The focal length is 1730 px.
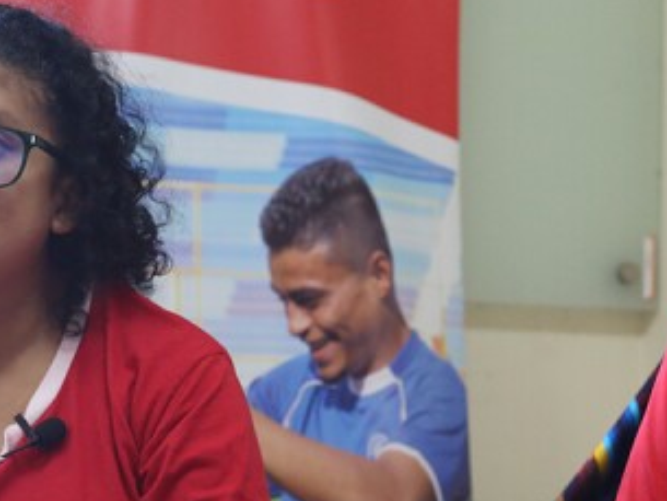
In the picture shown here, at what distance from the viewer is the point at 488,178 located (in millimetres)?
3164

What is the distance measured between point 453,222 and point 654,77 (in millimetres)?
622

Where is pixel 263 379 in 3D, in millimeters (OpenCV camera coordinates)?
(-111, 206, 2775)

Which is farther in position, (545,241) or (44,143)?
(545,241)

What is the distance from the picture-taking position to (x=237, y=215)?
2.77 m

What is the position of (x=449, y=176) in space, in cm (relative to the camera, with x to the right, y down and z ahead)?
(20, -13, 295)

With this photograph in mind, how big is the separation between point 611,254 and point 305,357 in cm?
76

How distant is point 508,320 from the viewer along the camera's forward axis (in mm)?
3183

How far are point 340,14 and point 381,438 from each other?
697 mm

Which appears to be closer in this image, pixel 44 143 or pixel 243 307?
pixel 44 143

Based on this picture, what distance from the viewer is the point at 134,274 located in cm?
171

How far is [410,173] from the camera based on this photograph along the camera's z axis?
9.50ft

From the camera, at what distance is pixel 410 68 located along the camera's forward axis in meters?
2.93

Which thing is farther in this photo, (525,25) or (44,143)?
(525,25)

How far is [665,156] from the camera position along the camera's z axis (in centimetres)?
330

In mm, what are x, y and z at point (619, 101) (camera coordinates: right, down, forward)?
(545, -284, 3280)

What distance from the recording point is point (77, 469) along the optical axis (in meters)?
1.55

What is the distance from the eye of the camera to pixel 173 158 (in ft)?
9.03

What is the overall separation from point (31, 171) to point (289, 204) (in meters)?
1.18

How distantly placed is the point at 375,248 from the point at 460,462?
38 cm

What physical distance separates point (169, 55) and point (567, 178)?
86 centimetres
